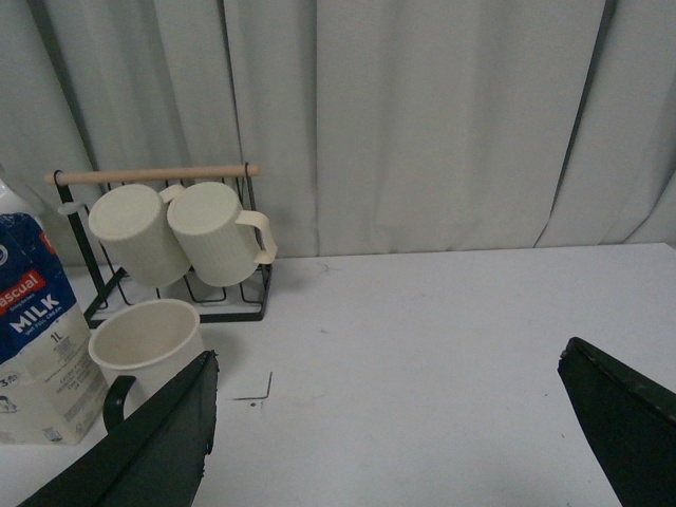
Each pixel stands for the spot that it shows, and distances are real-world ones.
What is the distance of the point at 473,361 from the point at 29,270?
1.382 feet

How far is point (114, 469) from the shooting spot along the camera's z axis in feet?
0.211

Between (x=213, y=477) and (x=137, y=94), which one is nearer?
(x=213, y=477)

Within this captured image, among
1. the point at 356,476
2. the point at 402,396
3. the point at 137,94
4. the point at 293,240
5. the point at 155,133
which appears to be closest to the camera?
the point at 356,476

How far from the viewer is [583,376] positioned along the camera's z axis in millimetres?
91

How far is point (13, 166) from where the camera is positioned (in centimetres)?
53.2

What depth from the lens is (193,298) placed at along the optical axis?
54.4cm

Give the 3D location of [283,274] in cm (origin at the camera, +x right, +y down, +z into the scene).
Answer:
(-8.0, 2.3, 61.6)

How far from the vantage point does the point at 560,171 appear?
0.565 m

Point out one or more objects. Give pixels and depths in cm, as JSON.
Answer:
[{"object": "cup", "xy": [149, 340], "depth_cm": 42.8}, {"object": "milk", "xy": [41, 338], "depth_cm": 33.5}]

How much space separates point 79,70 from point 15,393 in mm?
365

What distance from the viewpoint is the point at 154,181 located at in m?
0.511

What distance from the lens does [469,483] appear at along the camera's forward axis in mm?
339

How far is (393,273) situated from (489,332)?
6.51 inches

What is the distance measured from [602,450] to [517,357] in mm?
404

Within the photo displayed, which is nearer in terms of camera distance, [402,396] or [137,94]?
[402,396]

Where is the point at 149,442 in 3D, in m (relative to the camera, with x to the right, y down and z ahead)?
(-0.032, 0.031, 0.070)

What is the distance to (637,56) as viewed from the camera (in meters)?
0.473
